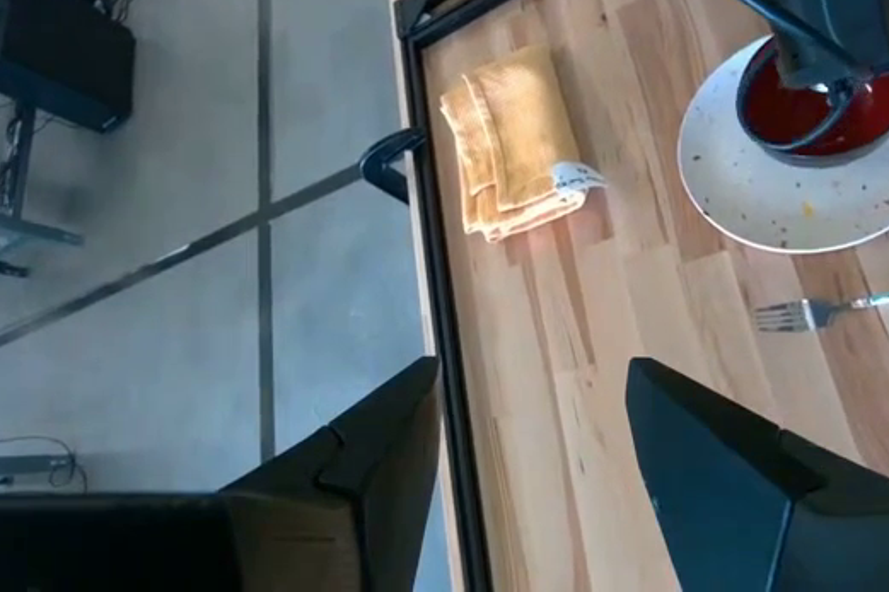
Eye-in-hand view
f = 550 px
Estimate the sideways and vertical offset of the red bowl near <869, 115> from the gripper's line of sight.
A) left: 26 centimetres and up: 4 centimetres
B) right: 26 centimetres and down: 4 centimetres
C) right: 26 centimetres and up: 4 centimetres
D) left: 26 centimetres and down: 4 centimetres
C) right: 26 centimetres and up: 4 centimetres
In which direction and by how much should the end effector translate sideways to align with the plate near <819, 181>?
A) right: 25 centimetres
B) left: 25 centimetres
A) right: 25 centimetres
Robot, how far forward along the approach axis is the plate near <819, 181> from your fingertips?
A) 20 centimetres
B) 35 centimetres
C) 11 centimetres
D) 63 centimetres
B) 35 centimetres
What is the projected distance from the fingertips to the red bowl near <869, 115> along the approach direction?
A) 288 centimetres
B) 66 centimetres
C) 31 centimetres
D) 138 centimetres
C) 31 centimetres
